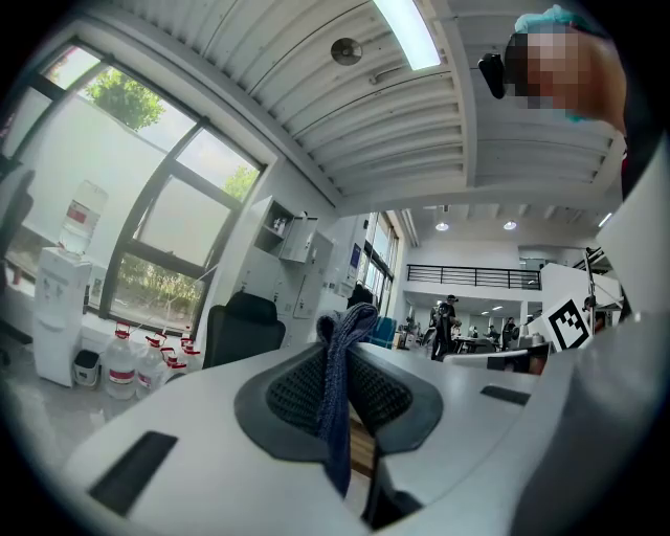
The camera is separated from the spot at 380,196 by 2.19 metres.
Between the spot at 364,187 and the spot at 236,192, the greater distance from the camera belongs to the spot at 364,187.
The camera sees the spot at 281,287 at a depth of 1.35 metres.
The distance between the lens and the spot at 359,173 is 2.08 metres.
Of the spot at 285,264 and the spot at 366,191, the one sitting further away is the spot at 366,191.
